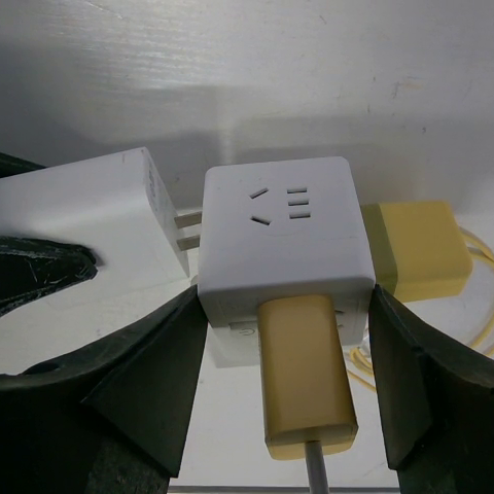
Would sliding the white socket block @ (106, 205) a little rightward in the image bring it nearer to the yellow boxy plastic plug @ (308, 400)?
yes
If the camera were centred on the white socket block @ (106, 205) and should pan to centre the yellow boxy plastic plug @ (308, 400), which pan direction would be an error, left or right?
left
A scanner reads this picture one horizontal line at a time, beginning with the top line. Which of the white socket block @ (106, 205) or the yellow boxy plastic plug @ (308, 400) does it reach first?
the white socket block
